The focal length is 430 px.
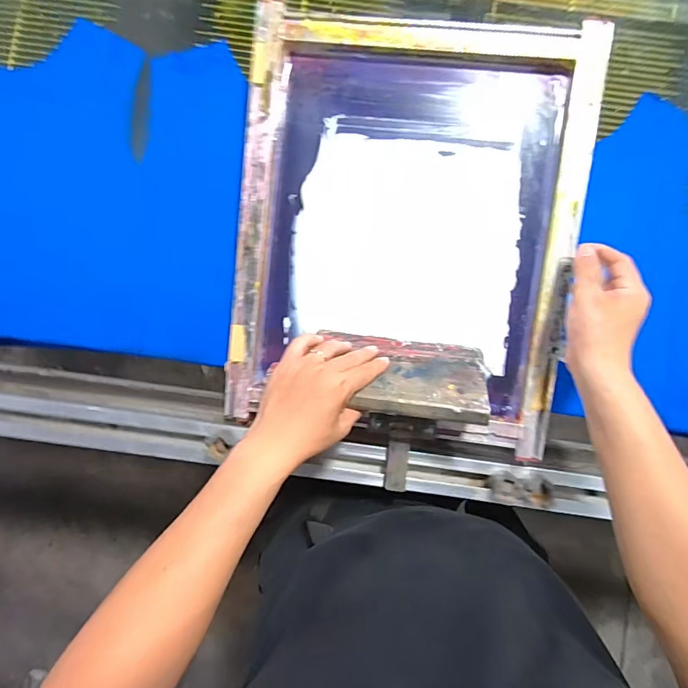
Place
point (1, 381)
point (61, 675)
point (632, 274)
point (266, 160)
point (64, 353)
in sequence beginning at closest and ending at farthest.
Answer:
point (61, 675), point (632, 274), point (266, 160), point (1, 381), point (64, 353)

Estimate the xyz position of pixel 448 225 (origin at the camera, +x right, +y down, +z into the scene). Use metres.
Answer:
(0.132, -0.149, 0.534)

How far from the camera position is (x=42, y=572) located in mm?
1449

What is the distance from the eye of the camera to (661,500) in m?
0.356

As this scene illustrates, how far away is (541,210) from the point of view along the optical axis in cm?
50.1

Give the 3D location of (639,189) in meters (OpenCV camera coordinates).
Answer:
(0.421, -0.220, 0.588)

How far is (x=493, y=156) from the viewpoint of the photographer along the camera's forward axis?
50.1 cm

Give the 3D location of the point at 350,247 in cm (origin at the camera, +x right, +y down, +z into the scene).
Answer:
(0.9, -12.6, 55.7)

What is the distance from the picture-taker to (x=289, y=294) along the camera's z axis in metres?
0.563

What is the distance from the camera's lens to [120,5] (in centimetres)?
61.8

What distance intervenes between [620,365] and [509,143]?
0.285 meters

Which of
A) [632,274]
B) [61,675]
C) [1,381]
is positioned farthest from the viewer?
[1,381]

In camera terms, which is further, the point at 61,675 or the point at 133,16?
the point at 133,16

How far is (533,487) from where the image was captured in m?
0.533

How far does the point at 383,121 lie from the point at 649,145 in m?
0.369

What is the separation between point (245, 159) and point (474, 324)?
0.349 m

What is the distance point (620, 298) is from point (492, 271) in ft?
0.506

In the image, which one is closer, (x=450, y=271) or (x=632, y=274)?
(x=632, y=274)

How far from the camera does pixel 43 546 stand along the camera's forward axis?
1.454 meters

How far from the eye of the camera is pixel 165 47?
0.608 metres

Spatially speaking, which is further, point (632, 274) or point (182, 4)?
point (182, 4)

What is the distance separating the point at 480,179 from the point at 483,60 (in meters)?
0.136

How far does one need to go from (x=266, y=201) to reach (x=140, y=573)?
1.307ft
